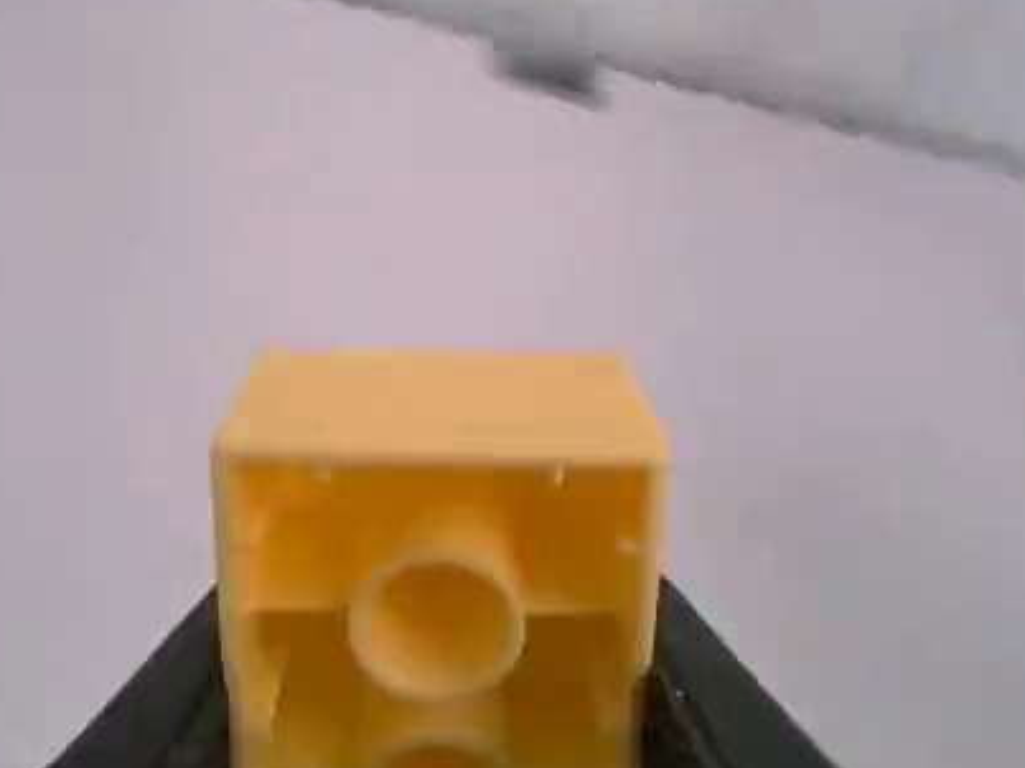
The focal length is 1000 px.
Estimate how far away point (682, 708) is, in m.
0.067
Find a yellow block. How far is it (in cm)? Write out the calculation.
Location: (438, 410)
Edges: (217, 607), (654, 607)
Size in the image = 654 - 217 = 437 px
Real size: about 3.3 cm
Depth = focal length * real size / size in the image = 1000 * 3.3 / 437 = 7.6 cm
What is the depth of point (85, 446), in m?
0.327
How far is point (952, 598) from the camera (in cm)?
47.8
